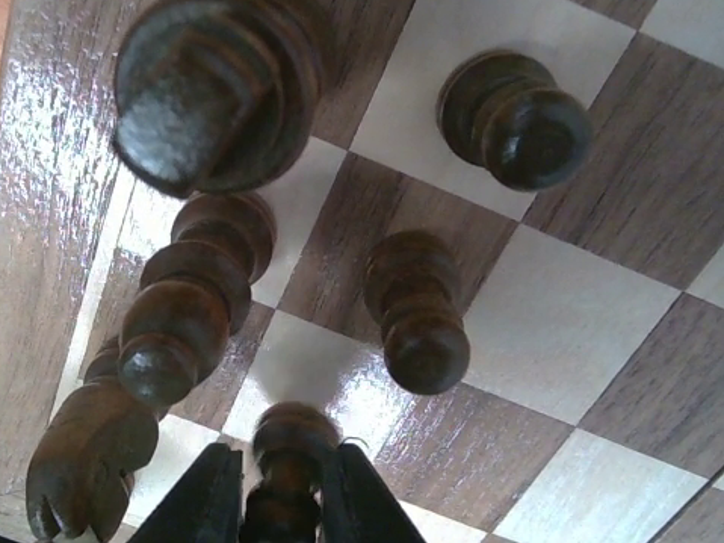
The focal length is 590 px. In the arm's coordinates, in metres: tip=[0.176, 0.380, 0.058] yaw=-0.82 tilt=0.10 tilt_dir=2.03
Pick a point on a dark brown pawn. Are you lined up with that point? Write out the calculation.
Dark brown pawn: at (411, 283)
Going straight down, the gripper lands at: (287, 476)
Error right in the picture ≈ 0.017 m
Error up in the picture ≈ 0.032 m
Picture right, in the arm's axes = (cos(yaw), sin(yaw)) = (cos(-0.82), sin(-0.82)) = (0.682, -0.731)
Picture up, in the arm's axes = (-sin(yaw), cos(yaw)) = (0.731, 0.682)
Move = error right × picture right + error up × picture up = 0.017 × (0.682, -0.731) + 0.032 × (0.731, 0.682) = (0.035, 0.009) m
New position = tip + move = (0.176, 0.380) + (0.035, 0.009) = (0.211, 0.389) m
Length of the move = √(0.035² + 0.009²) = 0.036 m
Lined up (within 0.02 m)? 0.036 ≥ 0.02, so no
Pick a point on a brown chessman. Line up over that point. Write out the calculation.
Brown chessman: at (510, 123)
Going straight down, the gripper lands at: (287, 476)
Error right in the picture ≈ 0.024 m
Error up in the picture ≈ 0.058 m
Picture right, in the arm's axes = (cos(yaw), sin(yaw)) = (cos(-0.82), sin(-0.82)) = (0.682, -0.731)
Picture up, in the arm's axes = (-sin(yaw), cos(yaw)) = (0.731, 0.682)
Move = error right × picture right + error up × picture up = 0.024 × (0.682, -0.731) + 0.058 × (0.731, 0.682) = (0.059, 0.022) m
New position = tip + move = (0.176, 0.380) + (0.059, 0.022) = (0.235, 0.402) m
Length of the move = √(0.059² + 0.022²) = 0.063 m
Lined up to begin with (within 0.02 m)? 0.063 ≥ 0.02, so no
